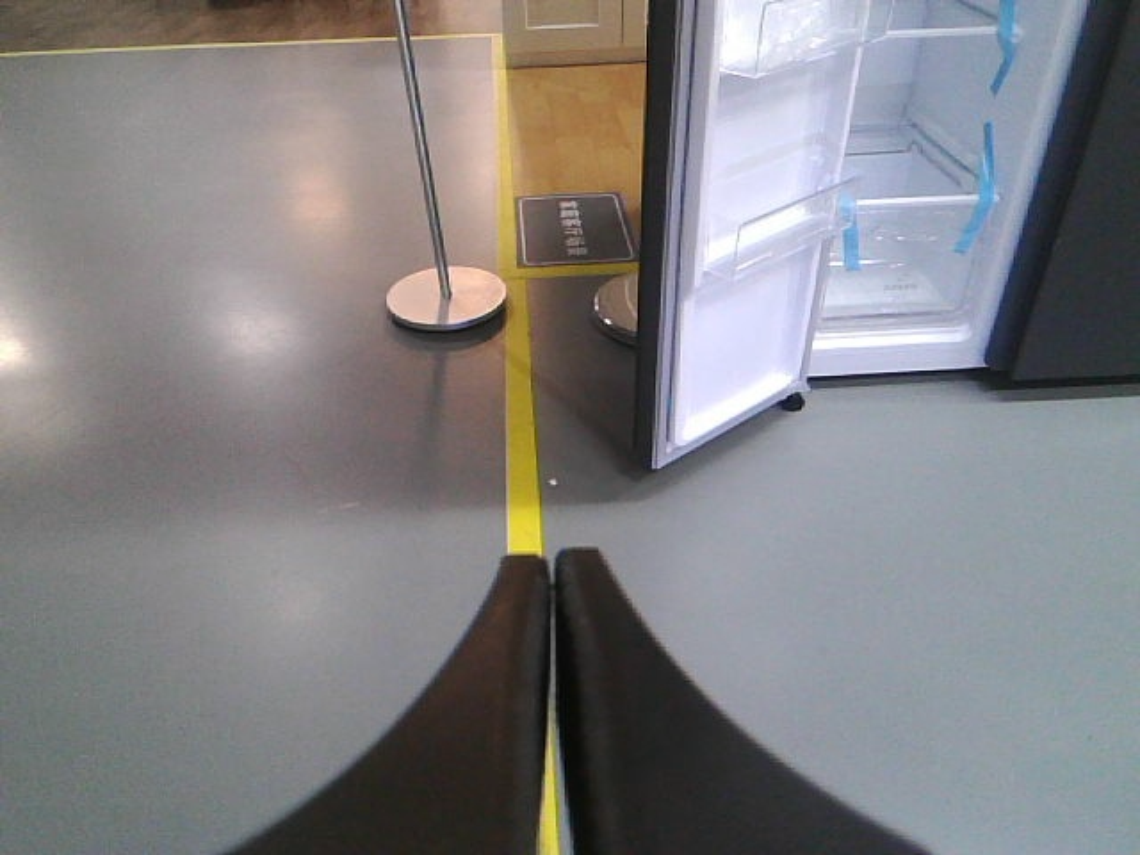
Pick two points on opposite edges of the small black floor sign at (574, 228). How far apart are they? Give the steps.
True span ≈ 28.8 cm
Edges: (519, 232), (627, 226)
Span in the image = √((627 - 519)² + (232 - 226)²) = 108 px
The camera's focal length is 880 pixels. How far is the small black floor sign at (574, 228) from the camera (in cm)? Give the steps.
Depth = focal length · true span / span in the image = 880 · 28.8 / 108 = 234.7 cm
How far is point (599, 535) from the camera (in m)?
1.380
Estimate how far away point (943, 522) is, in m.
1.373
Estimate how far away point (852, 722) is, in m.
1.096
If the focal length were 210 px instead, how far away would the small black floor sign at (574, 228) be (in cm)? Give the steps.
Depth = focal length · true span / span in the image = 210 · 28.8 / 108 = 56.0 cm
